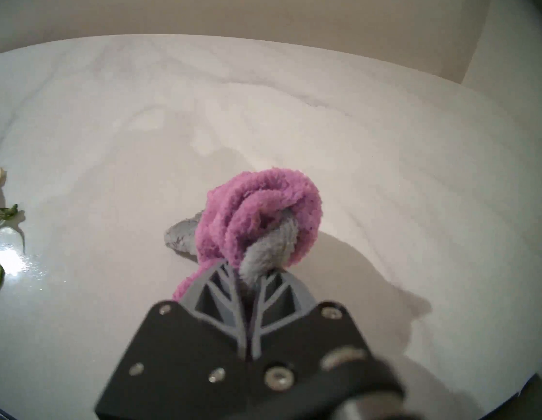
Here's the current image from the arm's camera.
**quick q: the cloth located at (261, 214) farther from cam than point (369, 308)?**
No.

**what is distance of point (172, 18) to the camera**
661 mm from the camera.

**Which one is more in the foreground, point (305, 268) or point (122, 130)?**
Closer: point (305, 268)

**Report the depth value at point (245, 343).**
I'd say 66 mm.

**whats closer to the camera point (206, 127) or point (291, 66)**
Point (206, 127) is the nearer one.

**How far apart, point to point, are point (172, 18) and the cloth located at (261, 214)?**
I'd say 915 mm.

